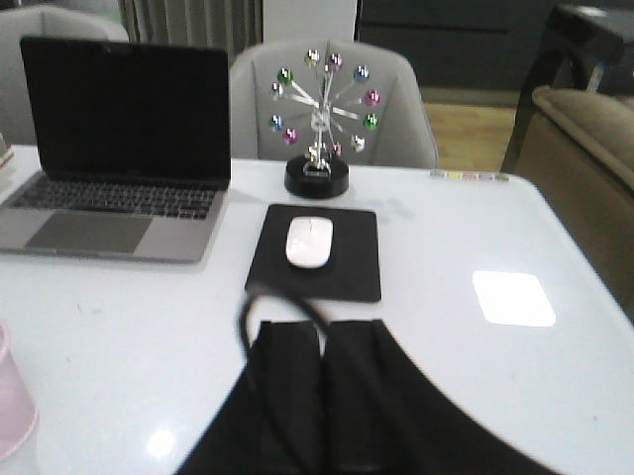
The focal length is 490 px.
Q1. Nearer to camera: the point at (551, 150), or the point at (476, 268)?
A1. The closer one is the point at (476, 268).

